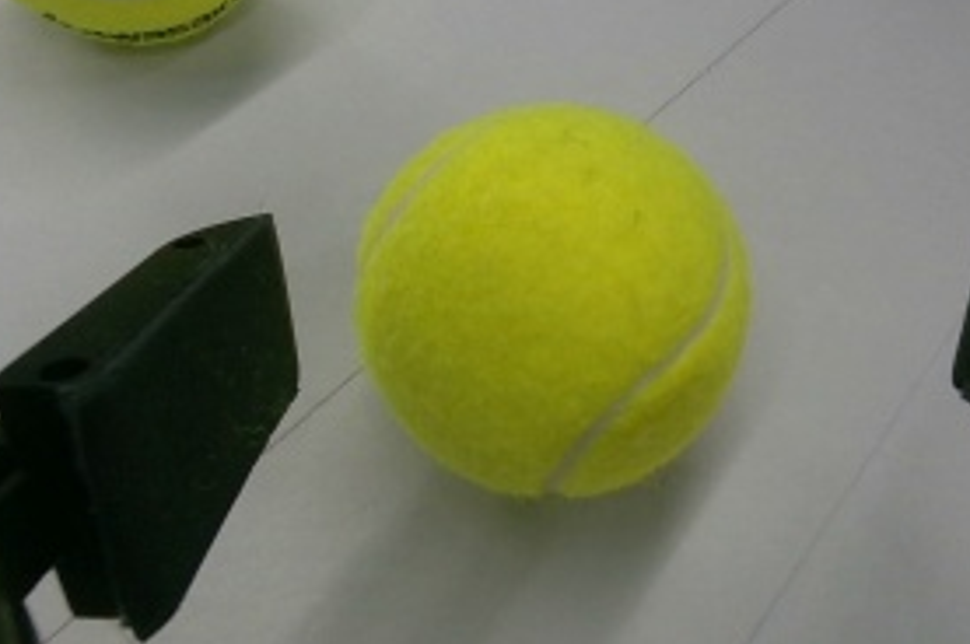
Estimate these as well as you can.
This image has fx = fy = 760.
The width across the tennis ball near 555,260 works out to 0.059 m.
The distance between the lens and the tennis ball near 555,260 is 0.101 m.
